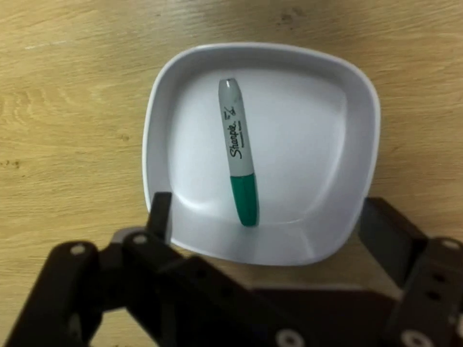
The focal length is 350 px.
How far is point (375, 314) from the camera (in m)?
0.087
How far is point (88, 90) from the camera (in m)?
0.344
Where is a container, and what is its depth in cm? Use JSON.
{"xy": [302, 145], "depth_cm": 32.7}
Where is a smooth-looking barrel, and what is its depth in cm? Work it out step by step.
Pixel: (237, 127)
Edge pixels: (228, 78), (249, 226)
Span in pixels = sqrt((249 - 228)**2 + (226 - 78)**2) = 149 px
Actual span ~ 14.4 cm
Distance = focal length * actual span / span in pixels = 350 * 14.4 / 149 = 33.8 cm
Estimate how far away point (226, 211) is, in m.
0.357
